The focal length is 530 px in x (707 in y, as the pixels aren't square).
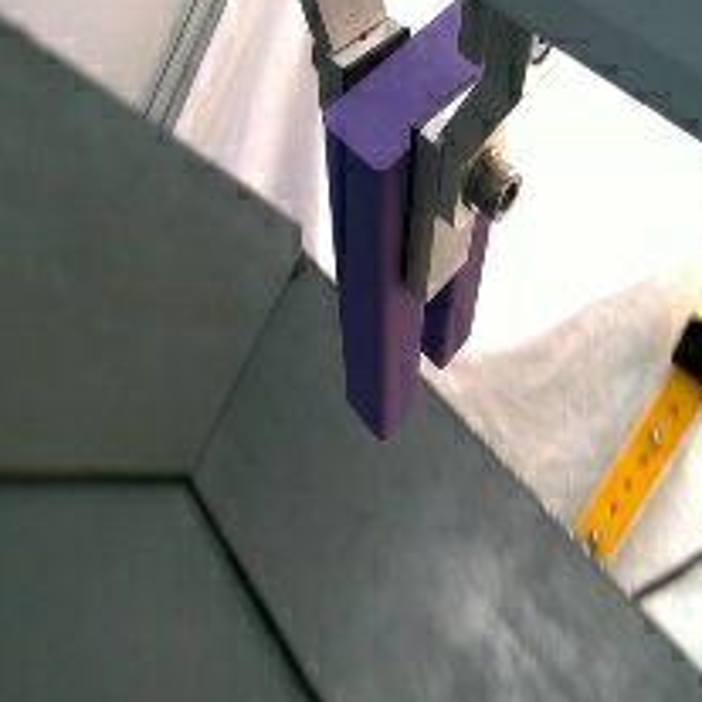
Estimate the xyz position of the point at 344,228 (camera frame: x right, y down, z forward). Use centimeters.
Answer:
(-0.2, -2.4, 13.8)

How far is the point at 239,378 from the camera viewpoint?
0.476m

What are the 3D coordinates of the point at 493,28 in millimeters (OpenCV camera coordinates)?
(25, -43, 92)

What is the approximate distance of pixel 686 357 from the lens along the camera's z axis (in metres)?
0.410

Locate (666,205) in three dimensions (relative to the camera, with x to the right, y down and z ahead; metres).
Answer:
(0.279, -0.097, 0.458)

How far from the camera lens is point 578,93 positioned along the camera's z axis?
50.4 centimetres

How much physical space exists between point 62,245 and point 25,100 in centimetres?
7.0

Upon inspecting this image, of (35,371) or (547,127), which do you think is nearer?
(35,371)

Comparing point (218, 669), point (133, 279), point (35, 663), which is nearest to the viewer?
point (35, 663)

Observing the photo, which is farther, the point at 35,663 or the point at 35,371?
the point at 35,371

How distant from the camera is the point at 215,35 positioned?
0.829 meters

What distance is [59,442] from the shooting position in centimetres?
33.4

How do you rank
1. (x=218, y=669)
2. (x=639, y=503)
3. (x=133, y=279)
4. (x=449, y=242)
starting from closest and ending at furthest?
(x=449, y=242)
(x=218, y=669)
(x=133, y=279)
(x=639, y=503)

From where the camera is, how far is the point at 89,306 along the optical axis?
0.356 meters

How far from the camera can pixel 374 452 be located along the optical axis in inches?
17.17

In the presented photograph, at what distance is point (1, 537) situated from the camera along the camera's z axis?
0.932ft

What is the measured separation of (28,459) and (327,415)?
0.220 metres

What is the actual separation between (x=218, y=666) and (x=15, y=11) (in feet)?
2.270

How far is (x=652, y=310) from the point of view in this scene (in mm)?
461

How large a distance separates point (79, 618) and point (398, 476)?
0.233 meters

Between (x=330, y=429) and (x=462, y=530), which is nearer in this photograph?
(x=462, y=530)

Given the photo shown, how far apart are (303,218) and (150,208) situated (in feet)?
1.063

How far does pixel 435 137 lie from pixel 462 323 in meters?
0.083
